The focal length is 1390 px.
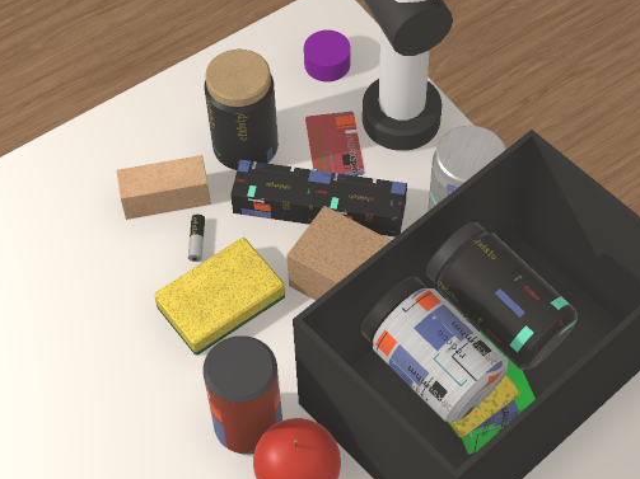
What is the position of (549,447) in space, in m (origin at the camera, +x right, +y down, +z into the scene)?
(0.213, 0.194, 1.290)

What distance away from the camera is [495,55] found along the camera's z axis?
8.555 feet

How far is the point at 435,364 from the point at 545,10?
64.27 inches

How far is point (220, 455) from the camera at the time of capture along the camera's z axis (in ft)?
4.317

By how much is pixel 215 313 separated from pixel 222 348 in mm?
132

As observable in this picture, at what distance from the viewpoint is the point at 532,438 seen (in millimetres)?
1217

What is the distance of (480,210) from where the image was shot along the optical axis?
1.330m

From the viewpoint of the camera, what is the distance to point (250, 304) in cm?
137.2

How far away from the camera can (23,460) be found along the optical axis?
51.86 inches

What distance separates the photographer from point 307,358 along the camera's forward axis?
123.5cm

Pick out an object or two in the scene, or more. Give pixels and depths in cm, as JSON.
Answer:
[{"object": "can", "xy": [242, 391], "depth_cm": 121.6}, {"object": "cylinder", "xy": [327, 55], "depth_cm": 153.7}, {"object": "box", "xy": [163, 187], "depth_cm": 143.1}, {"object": "jar", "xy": [434, 348], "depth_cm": 116.4}]

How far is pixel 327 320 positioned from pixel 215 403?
0.406 ft

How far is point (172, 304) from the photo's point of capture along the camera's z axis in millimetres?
1373

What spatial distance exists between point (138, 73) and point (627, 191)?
925mm

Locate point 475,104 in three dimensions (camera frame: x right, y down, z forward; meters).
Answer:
(0.285, -0.247, 2.546)
